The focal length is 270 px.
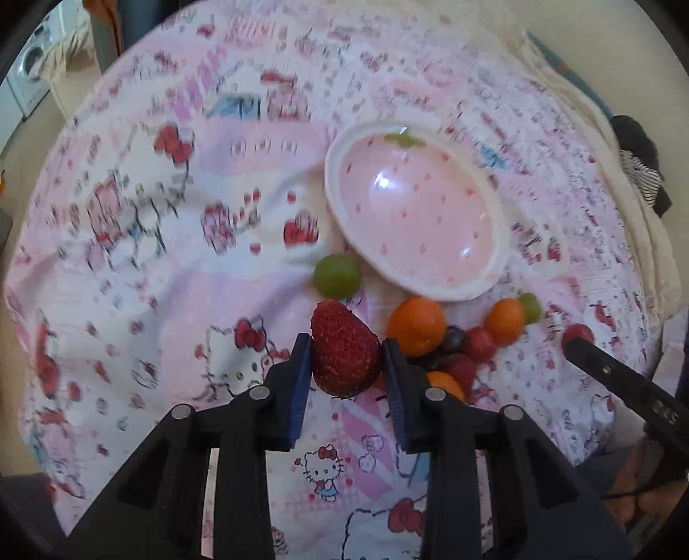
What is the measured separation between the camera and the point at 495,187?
0.267m

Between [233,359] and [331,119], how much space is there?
231 millimetres

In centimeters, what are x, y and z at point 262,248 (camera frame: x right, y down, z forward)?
(-6.1, -2.0, 18.6)

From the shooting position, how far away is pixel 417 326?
16.9cm

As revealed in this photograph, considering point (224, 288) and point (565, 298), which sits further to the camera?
point (565, 298)

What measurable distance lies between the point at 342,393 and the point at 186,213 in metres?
0.174

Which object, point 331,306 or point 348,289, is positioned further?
point 348,289

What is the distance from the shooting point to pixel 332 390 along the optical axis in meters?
0.106

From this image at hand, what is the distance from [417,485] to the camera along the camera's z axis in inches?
5.40

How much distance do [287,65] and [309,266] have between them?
274 millimetres

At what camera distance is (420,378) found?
0.286 ft

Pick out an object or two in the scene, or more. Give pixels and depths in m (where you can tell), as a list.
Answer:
- large green grape [337,276]: 0.175 m
- empty pink strawberry-shaped bowl [414,216]: 0.243 m
- washing machine [30,69]
- red strawberry [342,366]: 0.104 m
- small green grape [531,306]: 0.214 m

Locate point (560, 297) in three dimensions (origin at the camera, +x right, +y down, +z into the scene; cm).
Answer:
(27.2, 2.7, 25.6)

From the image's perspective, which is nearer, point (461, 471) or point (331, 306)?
point (461, 471)

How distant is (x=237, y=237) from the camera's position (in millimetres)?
185

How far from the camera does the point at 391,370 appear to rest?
0.093 meters

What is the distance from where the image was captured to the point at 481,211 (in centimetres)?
26.2

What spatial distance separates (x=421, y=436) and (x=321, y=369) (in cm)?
5.4
